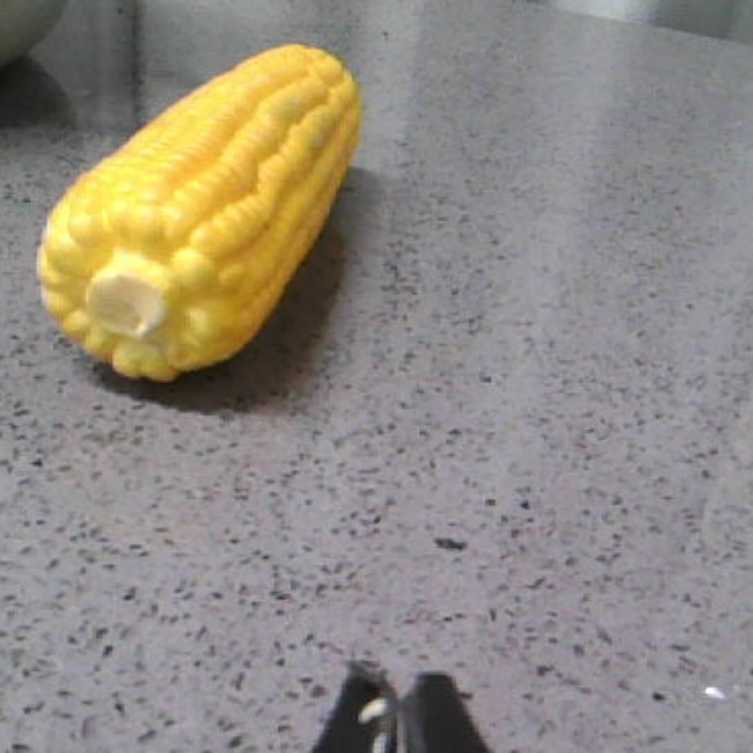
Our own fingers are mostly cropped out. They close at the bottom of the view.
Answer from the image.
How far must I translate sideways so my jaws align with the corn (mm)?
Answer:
45 millimeters left.
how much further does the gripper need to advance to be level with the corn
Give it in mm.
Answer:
About 108 millimeters.
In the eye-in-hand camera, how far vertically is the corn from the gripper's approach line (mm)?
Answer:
42 millimeters up.
